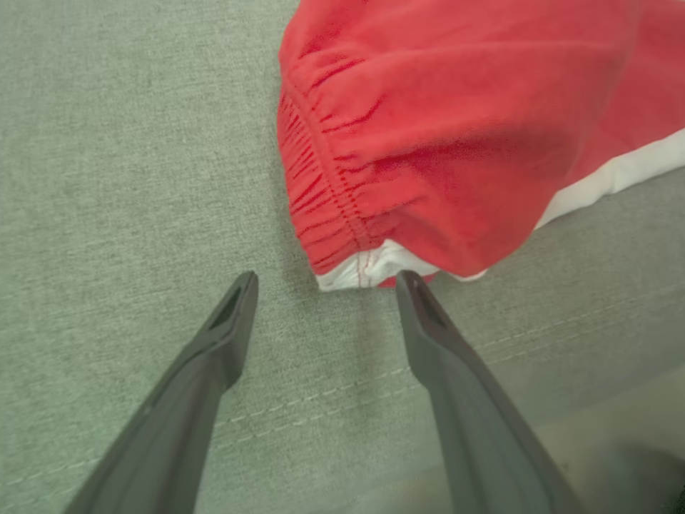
How far does the camera sit from point column 623, row 312?

15.6 cm.

How much distance separates the camera from point column 320, row 345?

12.4 cm.

Report the depth value at point column 196, row 319.

11.7 cm.

What's the depth of point column 663, row 226 in this frame?

16.7 cm.

Distance of point column 447, row 283 relative to point column 320, row 345?

5.6 cm.

Measure point column 196, row 319 to point column 663, row 226, straight line.

21.3 cm.

Estimate the distance from the camera to point column 176, row 247.

12.2 cm.

How far away does point column 447, row 283 sit from the point where this was shot?

13.9 cm.

